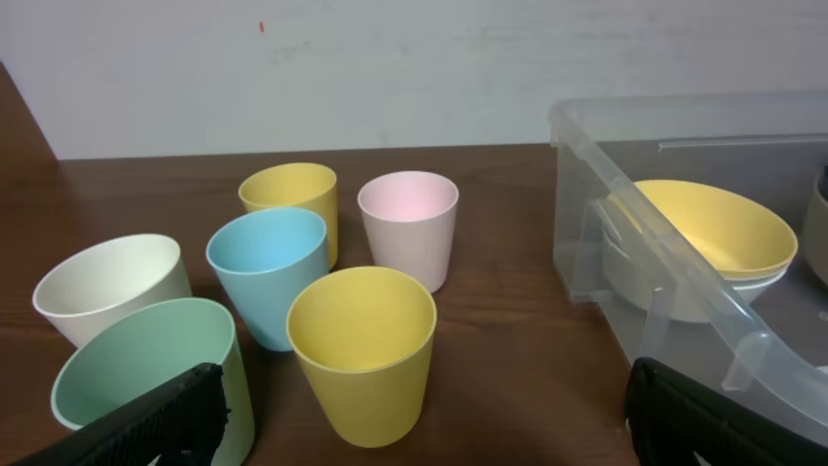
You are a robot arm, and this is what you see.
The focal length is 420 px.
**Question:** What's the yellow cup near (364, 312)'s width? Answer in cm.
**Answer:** 6.8 cm wide.

